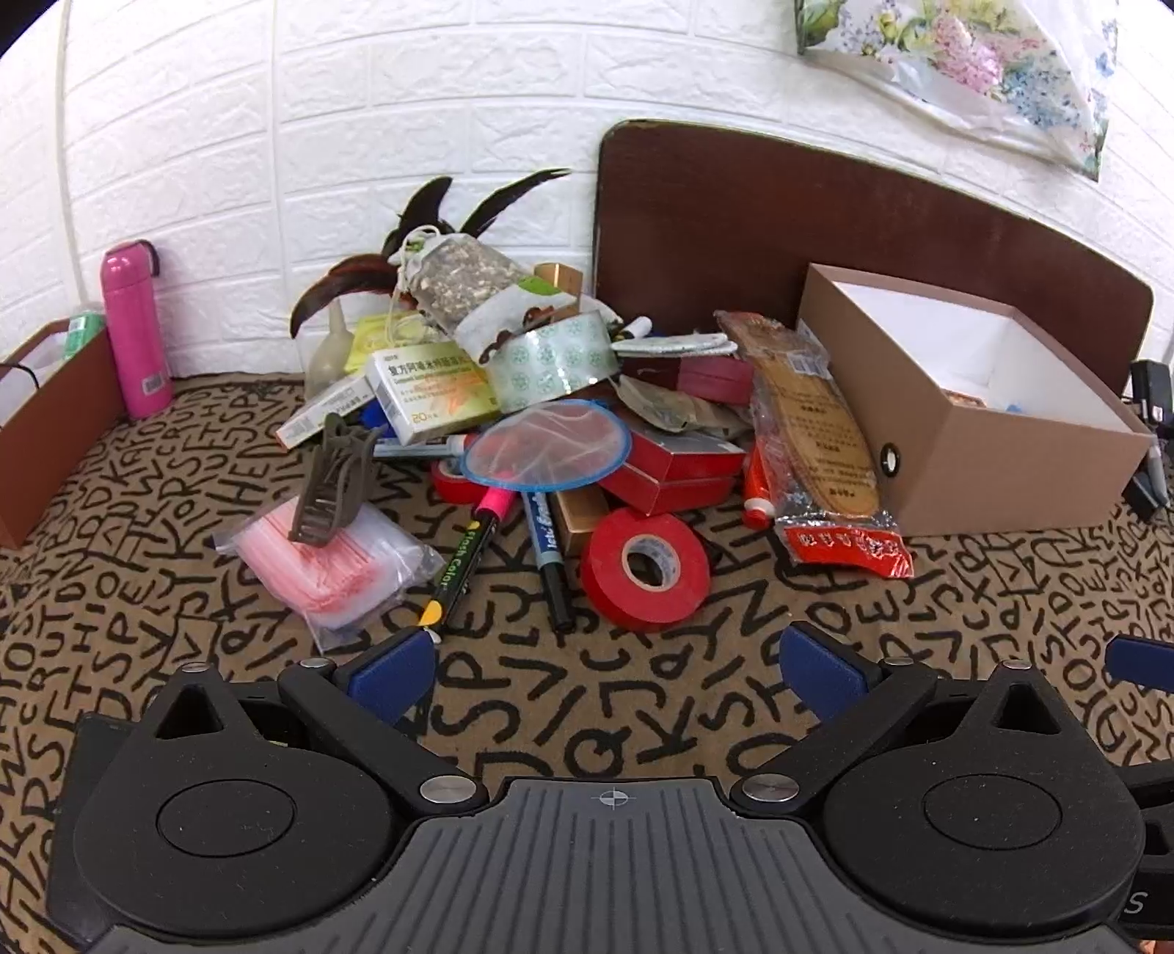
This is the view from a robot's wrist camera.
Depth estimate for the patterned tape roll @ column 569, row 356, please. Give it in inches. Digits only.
13.6
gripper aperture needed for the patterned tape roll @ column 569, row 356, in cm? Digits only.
4.6
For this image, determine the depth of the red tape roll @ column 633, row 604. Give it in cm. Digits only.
29.6
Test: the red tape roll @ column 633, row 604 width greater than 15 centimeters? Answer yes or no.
No.
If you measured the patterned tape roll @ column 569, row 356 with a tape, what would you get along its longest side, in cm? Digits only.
8.5
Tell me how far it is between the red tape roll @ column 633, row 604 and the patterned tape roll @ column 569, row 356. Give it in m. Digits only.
0.161
